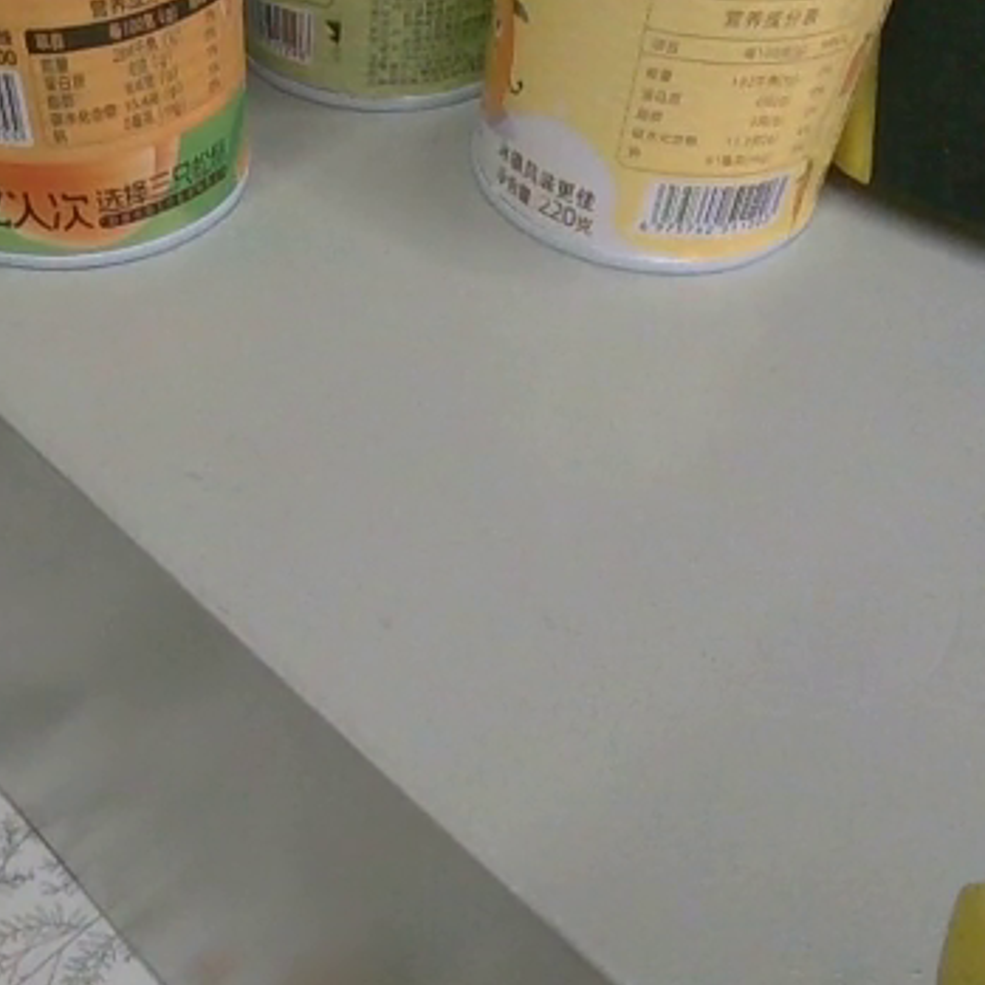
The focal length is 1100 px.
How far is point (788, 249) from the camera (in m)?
0.226
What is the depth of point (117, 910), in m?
0.434
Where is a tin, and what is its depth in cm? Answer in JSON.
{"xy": [690, 15], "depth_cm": 18.0}
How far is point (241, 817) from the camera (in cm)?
21.3
